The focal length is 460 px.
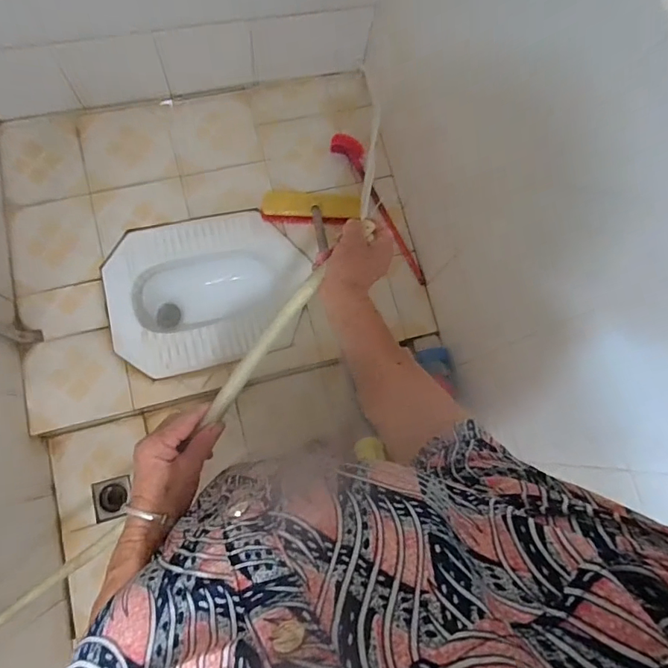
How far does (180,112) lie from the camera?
1.472 m

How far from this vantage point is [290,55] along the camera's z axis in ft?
4.766

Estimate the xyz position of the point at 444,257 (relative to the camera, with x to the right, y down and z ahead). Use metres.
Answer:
(0.300, -0.207, 1.254)

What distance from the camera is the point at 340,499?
25.2cm

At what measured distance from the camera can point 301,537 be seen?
0.234 metres

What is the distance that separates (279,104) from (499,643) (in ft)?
5.265

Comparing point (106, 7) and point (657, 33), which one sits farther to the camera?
point (106, 7)

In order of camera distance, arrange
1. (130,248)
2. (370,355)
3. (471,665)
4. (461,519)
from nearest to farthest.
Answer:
(471,665) → (461,519) → (370,355) → (130,248)

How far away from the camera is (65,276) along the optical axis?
1318 millimetres

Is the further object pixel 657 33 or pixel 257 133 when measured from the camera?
pixel 257 133

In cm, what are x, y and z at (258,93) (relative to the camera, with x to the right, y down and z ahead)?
(-24.4, -77.6, 149.5)

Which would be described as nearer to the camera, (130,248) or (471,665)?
(471,665)

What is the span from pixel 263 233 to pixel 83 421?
0.715m

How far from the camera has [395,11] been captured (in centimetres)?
129.7

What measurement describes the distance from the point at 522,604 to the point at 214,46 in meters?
1.629

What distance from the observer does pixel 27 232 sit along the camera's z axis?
1286 mm

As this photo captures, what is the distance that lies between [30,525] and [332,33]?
1.567 m

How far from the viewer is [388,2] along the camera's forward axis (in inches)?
51.56

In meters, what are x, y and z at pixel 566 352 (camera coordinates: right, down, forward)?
(0.423, 0.033, 0.841)

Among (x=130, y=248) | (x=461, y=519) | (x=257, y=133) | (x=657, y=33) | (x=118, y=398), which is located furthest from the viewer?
(x=257, y=133)

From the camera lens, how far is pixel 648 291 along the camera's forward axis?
0.631 metres

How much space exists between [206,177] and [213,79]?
0.306 m

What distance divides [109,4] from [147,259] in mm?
699
